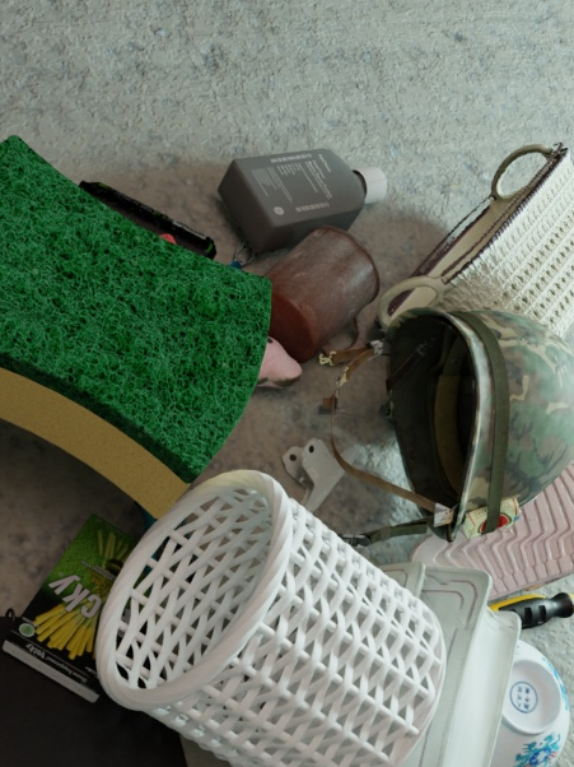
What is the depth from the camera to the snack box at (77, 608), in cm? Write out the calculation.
Edge pixels: (131, 535), (47, 677)
Real size parallel to the image plane: about 12.9 cm
Apparent size = sqrt((131 - 47)^2 + (677 - 535)^2) = 165 px
Focal length: about 1170 px
Distance from the camera = focal length * real size / apparent size = 1170 * 12.9 / 165 = 91.5 cm
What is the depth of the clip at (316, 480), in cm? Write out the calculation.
Edge pixels: (291, 447), (320, 506)
Real size parallel to the image plane: about 6.0 cm
Apparent size = sqrt((320 - 291)^2 + (506 - 447)^2) = 66 px
Distance from the camera = focal length * real size / apparent size = 1170 * 6.0 / 66 = 106.4 cm
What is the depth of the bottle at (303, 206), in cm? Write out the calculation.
Edge pixels: (228, 220), (383, 172)
Real size parallel to the image plane: about 16.1 cm
Apparent size = sqrt((383 - 228)^2 + (220 - 172)^2) = 162 px
Distance from the camera = focal length * real size / apparent size = 1170 * 16.1 / 162 = 116.3 cm
